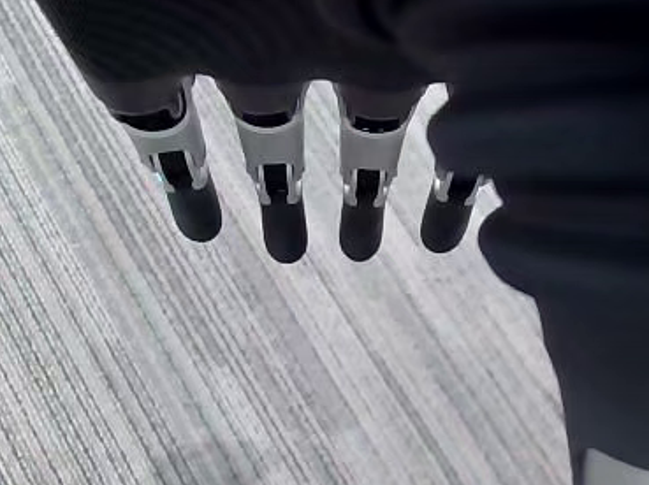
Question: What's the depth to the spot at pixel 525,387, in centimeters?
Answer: 43.0 centimeters

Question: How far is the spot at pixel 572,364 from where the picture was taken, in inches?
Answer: 2.6 inches

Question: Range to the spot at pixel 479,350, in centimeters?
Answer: 43.7 centimeters

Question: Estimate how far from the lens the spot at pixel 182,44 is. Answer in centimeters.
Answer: 7.8 centimeters

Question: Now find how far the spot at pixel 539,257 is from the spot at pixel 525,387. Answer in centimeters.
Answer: 41.4 centimeters

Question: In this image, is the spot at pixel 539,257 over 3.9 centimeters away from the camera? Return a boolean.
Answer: true

